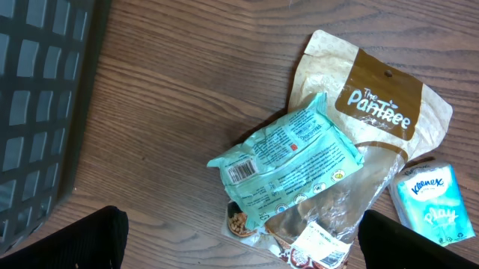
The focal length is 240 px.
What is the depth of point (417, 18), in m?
0.227
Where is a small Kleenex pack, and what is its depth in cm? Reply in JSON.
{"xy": [424, 187], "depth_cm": 22.1}
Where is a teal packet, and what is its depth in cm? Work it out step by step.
Position in the image: (298, 155)
Endpoints: (231, 197), (339, 130)
Size in pixels = √((339 − 231)² + (197 − 130)²) = 127 px
Real size ≈ 11.4 cm
Depth = focal length × real size ÷ size in pixels = 240 × 11.4 ÷ 127 = 21.5 cm
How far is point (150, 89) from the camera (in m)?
0.266
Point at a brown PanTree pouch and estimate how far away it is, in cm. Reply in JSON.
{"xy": [391, 114], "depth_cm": 20.5}
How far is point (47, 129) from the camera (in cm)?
21.2
